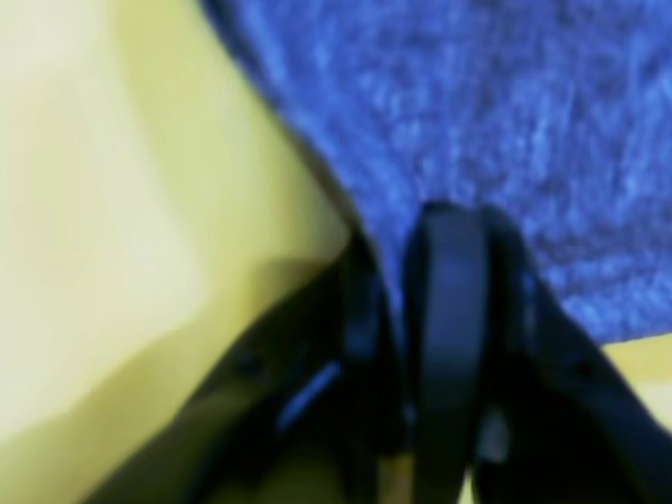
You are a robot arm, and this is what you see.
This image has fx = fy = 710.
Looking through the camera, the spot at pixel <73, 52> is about 11.3 cm away.
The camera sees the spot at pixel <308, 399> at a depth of 8.4 cm.
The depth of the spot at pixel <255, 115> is 12.0 cm.
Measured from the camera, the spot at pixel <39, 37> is 11.2 cm away.
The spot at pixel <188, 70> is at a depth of 11.8 cm.
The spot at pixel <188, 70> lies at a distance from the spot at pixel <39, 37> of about 2.1 cm.
